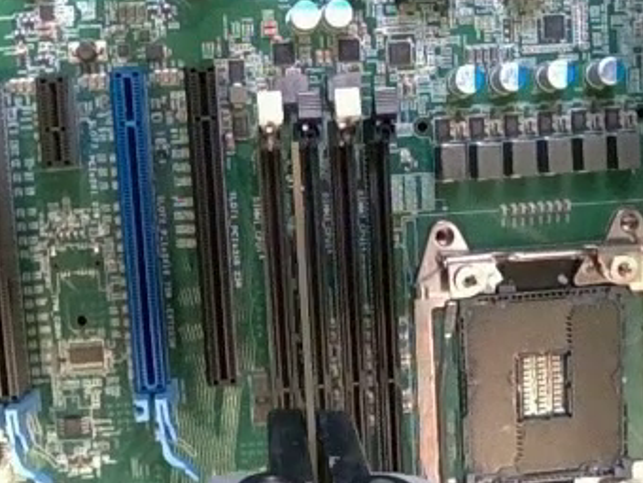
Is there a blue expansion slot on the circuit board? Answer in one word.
Yes
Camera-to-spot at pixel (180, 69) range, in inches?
8.3 in
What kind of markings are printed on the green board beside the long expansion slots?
Small white printed lettering
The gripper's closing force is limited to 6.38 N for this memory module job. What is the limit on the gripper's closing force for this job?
The gripper's closing force is limited to 6.38 N.
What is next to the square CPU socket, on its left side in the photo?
A group of long, dark memory slots is to the left of the CPU socket.
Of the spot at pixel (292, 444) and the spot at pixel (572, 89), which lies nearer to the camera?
the spot at pixel (292, 444)
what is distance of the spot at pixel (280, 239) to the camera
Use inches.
8.5 in
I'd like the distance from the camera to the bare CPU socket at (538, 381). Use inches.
9.1 in
